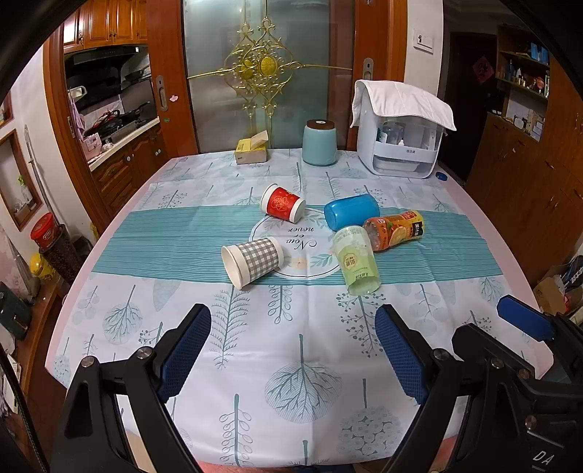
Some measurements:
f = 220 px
The spot at 268,275 or the spot at 316,73, farther from camera? the spot at 316,73
How far apart are the spot at 376,274 and the spot at 314,375 in real space, point to point? 170 mm
Tell me the distance between the spot at 320,134 and the spot at 316,73. 284 mm
Of the spot at 314,375 and the spot at 376,274, which has the smaller depth? the spot at 314,375
Please report the distance between the lens and the spot at 316,55. 566 mm
How far is the spot at 196,101 from me, looking through this camera? 663 mm
